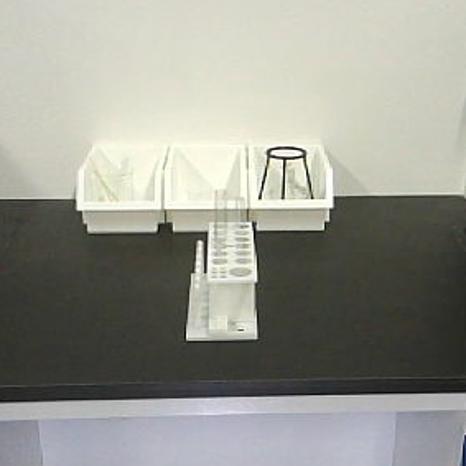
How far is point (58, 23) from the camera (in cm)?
157.1
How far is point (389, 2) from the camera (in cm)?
156.0
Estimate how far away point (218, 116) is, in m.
1.625
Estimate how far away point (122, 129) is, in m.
1.633
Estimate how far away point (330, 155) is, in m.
1.656
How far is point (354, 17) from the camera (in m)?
1.566
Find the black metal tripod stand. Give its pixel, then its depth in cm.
(302, 155), 164.1 cm
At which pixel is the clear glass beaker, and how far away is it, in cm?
(121, 168), 163.2 cm
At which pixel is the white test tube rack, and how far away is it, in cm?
(221, 302), 114.9 cm
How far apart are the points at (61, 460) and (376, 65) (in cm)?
97.6
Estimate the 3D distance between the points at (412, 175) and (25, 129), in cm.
79.7
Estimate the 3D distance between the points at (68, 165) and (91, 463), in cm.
60.3
